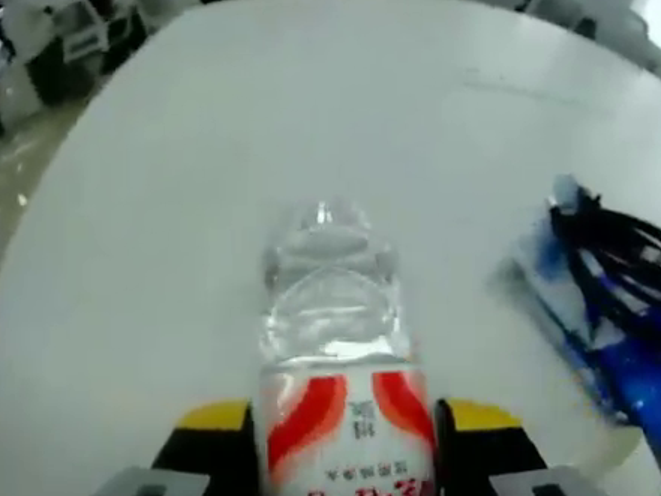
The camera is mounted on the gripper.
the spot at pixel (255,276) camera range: 15.7 centimetres
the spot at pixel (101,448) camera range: 10.2 centimetres
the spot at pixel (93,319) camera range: 14.1 centimetres
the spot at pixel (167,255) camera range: 16.4 centimetres
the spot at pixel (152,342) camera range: 13.6 centimetres
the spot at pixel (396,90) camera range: 26.2 centimetres
